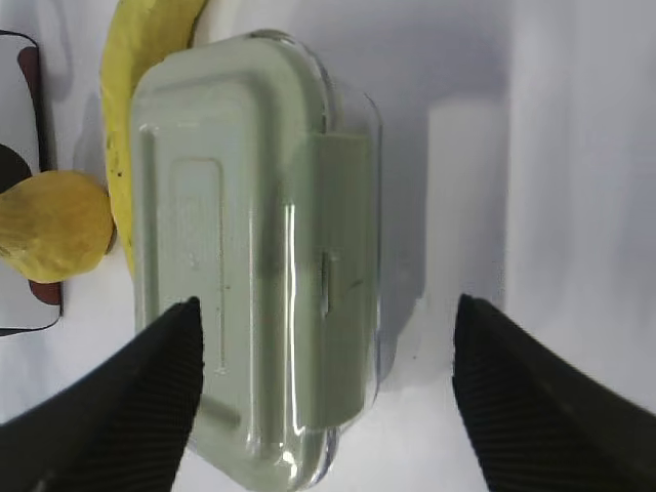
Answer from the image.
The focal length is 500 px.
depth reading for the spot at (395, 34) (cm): 18.2
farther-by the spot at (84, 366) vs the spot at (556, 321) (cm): 24.6
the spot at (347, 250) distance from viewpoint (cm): 15.0
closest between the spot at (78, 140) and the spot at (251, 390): spot at (251, 390)
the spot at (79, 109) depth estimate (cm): 37.1
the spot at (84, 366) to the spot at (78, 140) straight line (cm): 17.5
